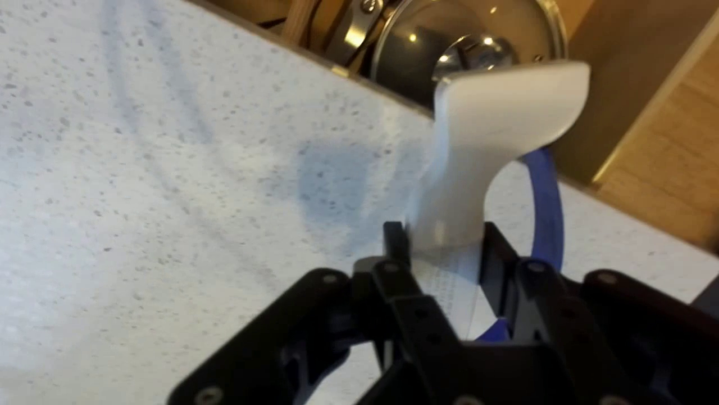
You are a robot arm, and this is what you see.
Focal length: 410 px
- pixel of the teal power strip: No teal power strip in this image.
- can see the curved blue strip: Yes.
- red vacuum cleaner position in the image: Not in frame.
